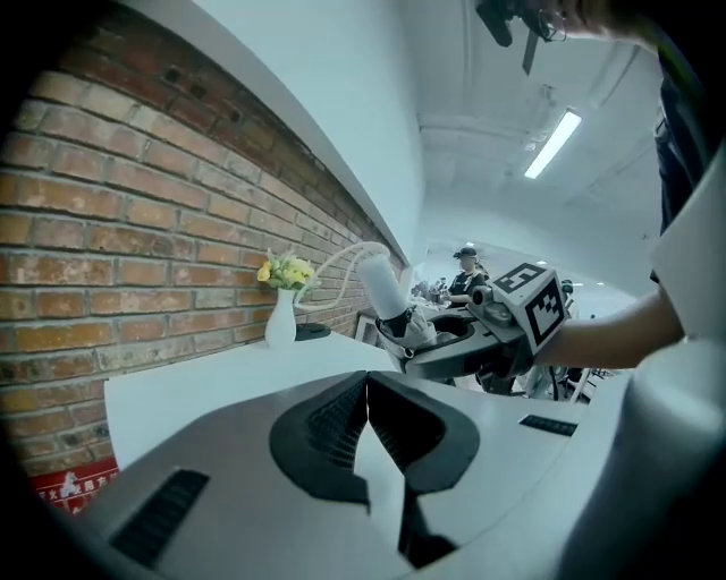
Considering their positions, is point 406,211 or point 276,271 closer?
point 276,271

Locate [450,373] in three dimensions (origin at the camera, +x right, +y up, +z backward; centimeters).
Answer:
(8.3, -8.1, -14.5)

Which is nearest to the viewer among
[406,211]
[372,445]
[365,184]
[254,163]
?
[372,445]

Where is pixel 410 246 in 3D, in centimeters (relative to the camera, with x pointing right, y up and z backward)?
(63.3, 59.5, -229.0)

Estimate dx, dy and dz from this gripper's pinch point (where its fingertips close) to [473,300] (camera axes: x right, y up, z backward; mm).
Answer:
(132, 39, -88)

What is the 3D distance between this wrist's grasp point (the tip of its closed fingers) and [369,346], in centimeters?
65.4

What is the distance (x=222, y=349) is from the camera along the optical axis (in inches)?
15.64

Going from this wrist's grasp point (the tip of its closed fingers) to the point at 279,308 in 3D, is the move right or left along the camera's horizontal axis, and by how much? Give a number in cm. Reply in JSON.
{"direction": "left", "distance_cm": 27.8}

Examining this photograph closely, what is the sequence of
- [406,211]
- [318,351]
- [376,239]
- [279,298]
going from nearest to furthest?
[279,298] → [318,351] → [376,239] → [406,211]

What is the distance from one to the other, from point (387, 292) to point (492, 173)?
10.825ft

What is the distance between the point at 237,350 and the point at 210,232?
33.9 cm

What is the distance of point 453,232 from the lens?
2777 millimetres

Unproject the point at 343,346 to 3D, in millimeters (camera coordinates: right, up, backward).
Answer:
(-86, -232, -675)

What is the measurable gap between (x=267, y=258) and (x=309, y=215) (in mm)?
247

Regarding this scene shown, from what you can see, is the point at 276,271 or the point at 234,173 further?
the point at 276,271

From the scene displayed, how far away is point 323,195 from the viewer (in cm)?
66.6

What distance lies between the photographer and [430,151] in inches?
79.09

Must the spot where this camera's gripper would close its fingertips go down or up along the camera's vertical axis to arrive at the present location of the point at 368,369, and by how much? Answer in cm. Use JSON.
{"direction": "down", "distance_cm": 21.4}

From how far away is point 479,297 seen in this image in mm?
188

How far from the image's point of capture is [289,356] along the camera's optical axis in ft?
1.628

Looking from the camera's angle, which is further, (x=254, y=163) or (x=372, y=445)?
(x=254, y=163)

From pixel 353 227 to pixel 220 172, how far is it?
0.752m

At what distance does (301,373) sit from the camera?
16.99 inches

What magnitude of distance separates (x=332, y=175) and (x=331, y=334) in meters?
0.721

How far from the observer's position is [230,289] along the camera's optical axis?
0.401 meters

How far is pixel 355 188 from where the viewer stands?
0.707 metres

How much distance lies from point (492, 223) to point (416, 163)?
1.933 meters
